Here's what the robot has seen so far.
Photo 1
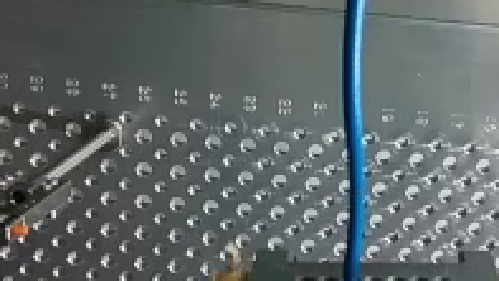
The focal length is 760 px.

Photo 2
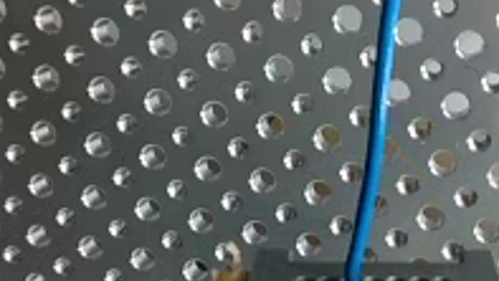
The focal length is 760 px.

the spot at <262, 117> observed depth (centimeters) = 26
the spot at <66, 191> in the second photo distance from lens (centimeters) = 29
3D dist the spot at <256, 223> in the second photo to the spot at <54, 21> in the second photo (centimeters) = 10
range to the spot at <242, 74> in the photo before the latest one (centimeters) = 44
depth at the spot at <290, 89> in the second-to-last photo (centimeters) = 44
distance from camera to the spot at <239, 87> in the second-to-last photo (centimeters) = 44
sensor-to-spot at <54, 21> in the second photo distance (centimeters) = 27
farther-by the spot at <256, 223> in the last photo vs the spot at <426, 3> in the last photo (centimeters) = 4
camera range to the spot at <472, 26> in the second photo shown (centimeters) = 24
